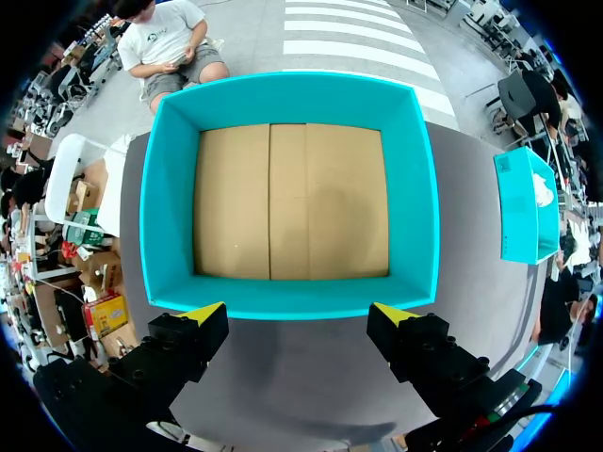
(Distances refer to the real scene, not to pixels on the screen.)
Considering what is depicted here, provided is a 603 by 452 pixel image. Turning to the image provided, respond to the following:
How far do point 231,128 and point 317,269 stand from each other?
1.002 ft

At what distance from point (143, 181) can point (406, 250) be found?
389 millimetres

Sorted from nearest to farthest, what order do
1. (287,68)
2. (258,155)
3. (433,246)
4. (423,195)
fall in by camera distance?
(433,246) < (423,195) < (258,155) < (287,68)

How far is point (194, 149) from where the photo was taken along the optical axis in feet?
1.04

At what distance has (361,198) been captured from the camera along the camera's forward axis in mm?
333

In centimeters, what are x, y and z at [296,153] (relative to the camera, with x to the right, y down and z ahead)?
(-0.6, -13.4, 33.1)

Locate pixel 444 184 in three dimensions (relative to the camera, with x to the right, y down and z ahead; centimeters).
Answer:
(31.4, -10.1, 34.1)

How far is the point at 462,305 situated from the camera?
344 mm

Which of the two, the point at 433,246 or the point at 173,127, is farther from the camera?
the point at 173,127

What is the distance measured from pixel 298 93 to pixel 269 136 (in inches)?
4.18

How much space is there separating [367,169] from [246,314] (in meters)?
0.30

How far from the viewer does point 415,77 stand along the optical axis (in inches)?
42.56

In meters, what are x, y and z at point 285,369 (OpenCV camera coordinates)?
(-0.028, 0.287, 0.340)

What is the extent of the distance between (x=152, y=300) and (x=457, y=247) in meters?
0.57

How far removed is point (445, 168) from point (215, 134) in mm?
489

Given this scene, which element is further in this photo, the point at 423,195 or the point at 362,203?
the point at 362,203

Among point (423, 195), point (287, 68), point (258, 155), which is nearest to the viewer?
point (423, 195)

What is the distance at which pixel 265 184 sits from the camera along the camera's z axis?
0.33 m

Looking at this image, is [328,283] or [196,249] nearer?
[328,283]

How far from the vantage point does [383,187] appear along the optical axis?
334 millimetres

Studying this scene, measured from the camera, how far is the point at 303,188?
332 mm

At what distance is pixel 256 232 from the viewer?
33.1 centimetres

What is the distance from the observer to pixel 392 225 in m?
0.32
